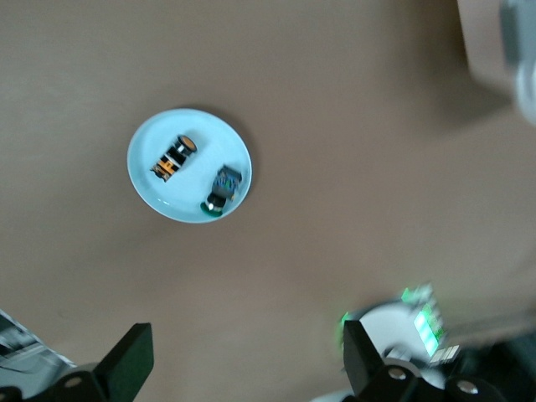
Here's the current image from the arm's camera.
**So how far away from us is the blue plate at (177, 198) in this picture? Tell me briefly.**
The blue plate at (177, 198) has a depth from the camera of 53.4 centimeters.

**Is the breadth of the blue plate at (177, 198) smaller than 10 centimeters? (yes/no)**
no

